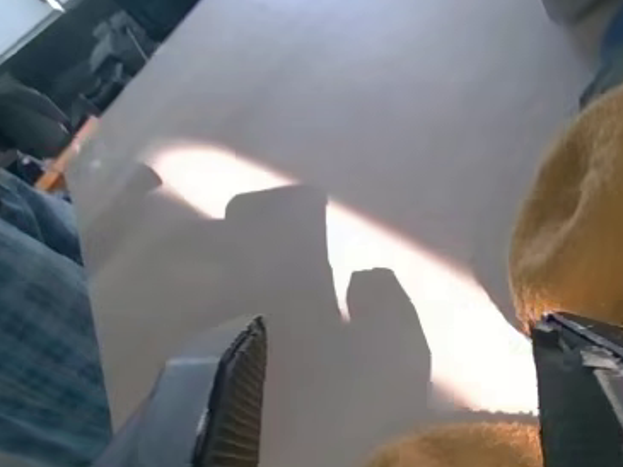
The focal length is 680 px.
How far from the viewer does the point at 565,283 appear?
12.2cm

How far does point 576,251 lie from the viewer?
4.75 inches

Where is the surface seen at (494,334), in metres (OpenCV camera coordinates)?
(0.047, 0.026, 0.169)

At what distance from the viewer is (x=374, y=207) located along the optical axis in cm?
25.1

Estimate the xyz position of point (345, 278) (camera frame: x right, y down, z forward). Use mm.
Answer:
(12, 16, 237)

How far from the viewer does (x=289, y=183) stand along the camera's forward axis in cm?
30.8

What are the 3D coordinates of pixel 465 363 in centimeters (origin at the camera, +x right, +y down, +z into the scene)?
(3.9, 3.4, 17.0)

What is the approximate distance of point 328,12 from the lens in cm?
40.5

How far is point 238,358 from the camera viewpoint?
0.082m

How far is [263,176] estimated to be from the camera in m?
0.331

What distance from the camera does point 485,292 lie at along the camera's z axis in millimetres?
183

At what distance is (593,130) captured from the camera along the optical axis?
0.125m
